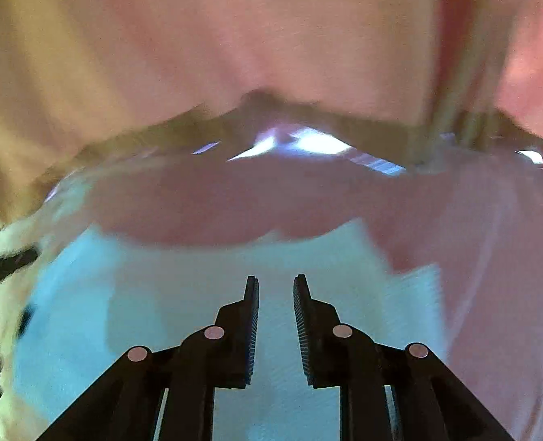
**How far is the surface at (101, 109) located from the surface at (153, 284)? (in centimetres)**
25cm.

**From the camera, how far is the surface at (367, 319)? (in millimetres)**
188mm.

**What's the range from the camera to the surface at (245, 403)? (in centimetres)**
16cm.

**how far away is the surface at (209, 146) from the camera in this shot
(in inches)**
14in.

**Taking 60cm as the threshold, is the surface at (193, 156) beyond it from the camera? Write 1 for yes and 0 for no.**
0

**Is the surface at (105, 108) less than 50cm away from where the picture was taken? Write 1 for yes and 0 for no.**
1

